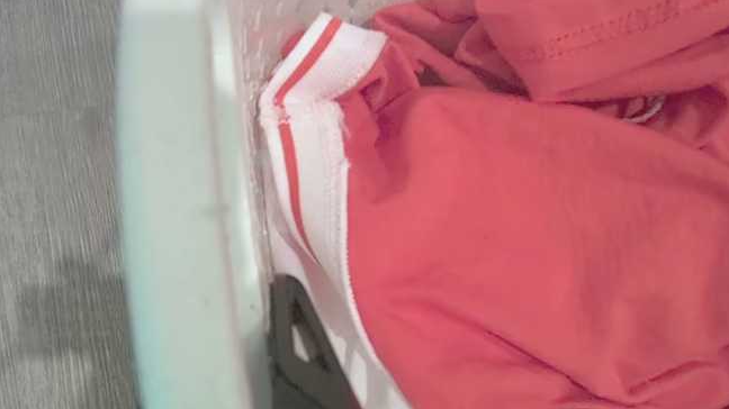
Range to pixel (367, 209) (centimeters)? Reply in plain English.
Answer:
14.5 centimeters.
How far is pixel (432, 194) from pixel (72, 407) (centimeters)? Reply in plain English.
Answer:
Roughly 30.7 centimeters in a straight line.
Which of these is closer to the viewer: pixel (72, 407) or pixel (488, 130)? Reply in plain English.
Answer:
pixel (488, 130)
Looking at this photo, what's the depth of pixel (671, 346) (centimeters)? Reply in plain English.
Answer:
The camera is 16.5 centimeters from pixel (671, 346).
Estimate how far from the lens pixel (441, 405) is. Report lengths in centimeters. Reply in plain English.
Answer:
Maybe 15.2 centimeters.
does pixel (684, 35) sit further than 30 centimeters away from the lens
Reply YES or NO.
Answer:
NO
